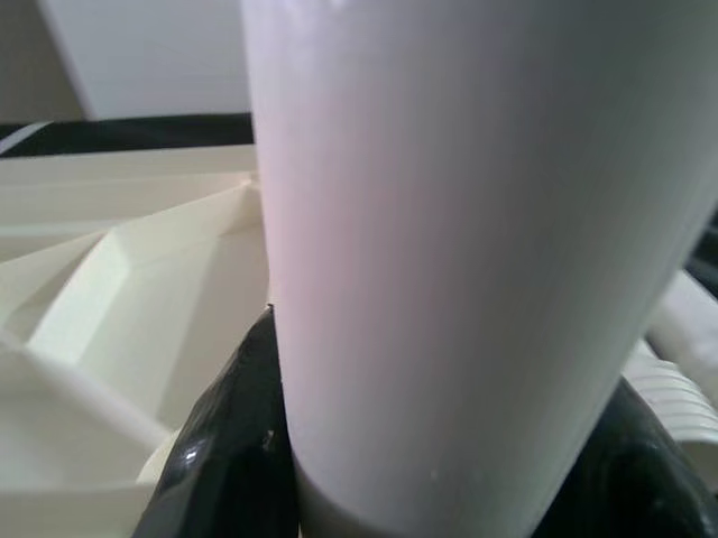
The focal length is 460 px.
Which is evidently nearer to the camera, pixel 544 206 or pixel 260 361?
pixel 544 206

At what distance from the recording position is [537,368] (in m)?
0.055

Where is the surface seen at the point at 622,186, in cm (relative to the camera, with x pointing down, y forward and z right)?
(-0.7, 4.5, 2.7)

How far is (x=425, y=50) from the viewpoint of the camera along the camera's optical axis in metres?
0.041

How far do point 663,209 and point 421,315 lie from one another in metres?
0.028

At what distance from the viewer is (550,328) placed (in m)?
0.053

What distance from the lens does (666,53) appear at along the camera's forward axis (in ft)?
0.129

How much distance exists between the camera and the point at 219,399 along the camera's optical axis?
0.061 meters

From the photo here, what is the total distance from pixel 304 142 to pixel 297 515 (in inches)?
1.99

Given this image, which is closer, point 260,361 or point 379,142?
point 379,142

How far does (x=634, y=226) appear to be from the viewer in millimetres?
48

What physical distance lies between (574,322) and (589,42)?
3.0 centimetres

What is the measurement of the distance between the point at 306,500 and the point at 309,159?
0.149 ft

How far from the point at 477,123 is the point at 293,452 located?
47 millimetres

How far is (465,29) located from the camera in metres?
0.040

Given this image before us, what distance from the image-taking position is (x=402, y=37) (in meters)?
0.041

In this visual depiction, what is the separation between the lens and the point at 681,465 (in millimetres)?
60

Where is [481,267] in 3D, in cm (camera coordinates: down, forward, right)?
(0.1, 4.9, 1.4)

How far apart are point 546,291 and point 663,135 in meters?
0.019

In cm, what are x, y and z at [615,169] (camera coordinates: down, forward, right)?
(-0.9, 4.4, 2.5)
